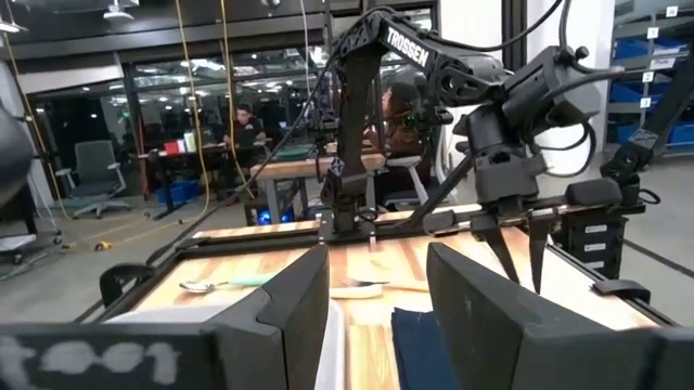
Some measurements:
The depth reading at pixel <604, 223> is 74 centimeters.
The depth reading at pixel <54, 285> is 267 centimeters.
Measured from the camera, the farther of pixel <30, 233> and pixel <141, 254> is pixel <30, 233>.
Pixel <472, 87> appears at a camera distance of 39 centimeters.
